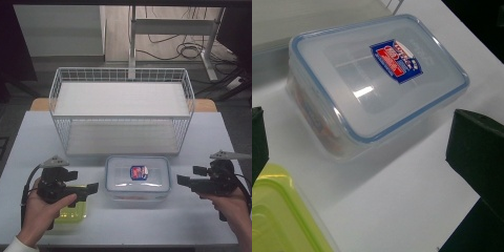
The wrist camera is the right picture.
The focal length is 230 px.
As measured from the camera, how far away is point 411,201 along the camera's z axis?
25.8cm

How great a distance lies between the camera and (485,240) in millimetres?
283

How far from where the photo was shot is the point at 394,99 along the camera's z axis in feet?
0.708

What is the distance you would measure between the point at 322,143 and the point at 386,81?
0.087 m

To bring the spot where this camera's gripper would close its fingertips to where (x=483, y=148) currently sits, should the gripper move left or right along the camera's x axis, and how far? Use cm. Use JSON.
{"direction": "right", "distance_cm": 5.0}

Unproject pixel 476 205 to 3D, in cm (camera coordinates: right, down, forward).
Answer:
(11.8, 9.8, 30.1)

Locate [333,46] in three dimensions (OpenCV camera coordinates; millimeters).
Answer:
(-42, -75, 211)

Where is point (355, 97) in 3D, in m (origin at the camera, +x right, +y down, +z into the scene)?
(-0.020, -0.025, 0.196)

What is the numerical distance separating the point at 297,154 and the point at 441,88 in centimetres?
16.7

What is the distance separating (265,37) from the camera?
248mm

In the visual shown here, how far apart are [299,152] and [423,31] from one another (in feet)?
0.705

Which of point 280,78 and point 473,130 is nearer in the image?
point 473,130

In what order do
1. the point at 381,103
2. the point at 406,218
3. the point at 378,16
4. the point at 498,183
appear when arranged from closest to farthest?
the point at 498,183 < the point at 381,103 < the point at 406,218 < the point at 378,16

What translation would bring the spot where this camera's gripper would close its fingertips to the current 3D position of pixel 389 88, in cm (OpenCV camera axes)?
(2.2, -3.0, 11.1)

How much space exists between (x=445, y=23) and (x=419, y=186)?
377 mm

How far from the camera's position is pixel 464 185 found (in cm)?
30.7

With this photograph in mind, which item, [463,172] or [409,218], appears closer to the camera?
[463,172]

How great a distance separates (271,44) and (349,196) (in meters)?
0.195

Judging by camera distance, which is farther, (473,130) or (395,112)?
(395,112)

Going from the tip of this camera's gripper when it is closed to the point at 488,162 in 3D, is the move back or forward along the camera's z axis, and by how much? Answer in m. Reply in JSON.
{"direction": "back", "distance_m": 0.019}

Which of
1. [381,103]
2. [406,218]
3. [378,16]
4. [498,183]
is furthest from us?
[378,16]

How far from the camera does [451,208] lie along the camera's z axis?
281mm

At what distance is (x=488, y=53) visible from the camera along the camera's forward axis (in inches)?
20.56

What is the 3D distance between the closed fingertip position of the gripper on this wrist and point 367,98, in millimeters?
97

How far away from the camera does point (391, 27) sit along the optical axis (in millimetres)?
269

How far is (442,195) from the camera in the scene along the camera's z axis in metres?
0.282
